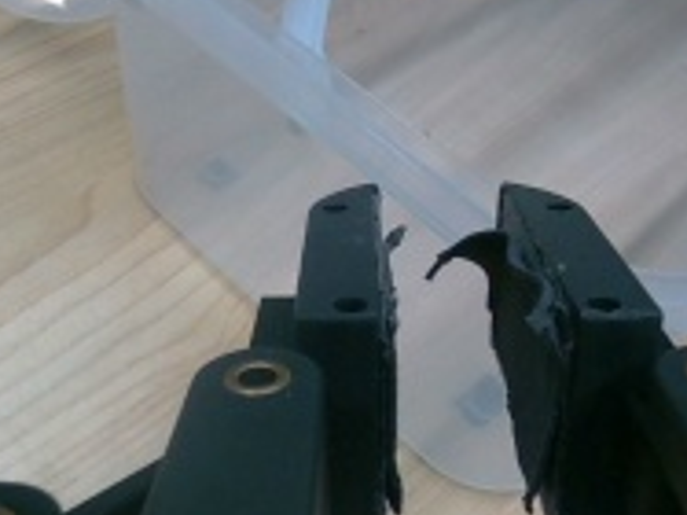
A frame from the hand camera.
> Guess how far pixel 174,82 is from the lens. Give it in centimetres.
Looks like 21.5 cm.
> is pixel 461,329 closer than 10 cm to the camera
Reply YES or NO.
NO
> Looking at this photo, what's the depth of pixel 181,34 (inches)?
Its depth is about 7.9 in.
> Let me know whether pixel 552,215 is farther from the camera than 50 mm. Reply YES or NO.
YES
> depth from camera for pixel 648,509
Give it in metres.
It's about 0.077 m away.
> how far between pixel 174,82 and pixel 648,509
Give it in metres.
Just about 0.173 m.
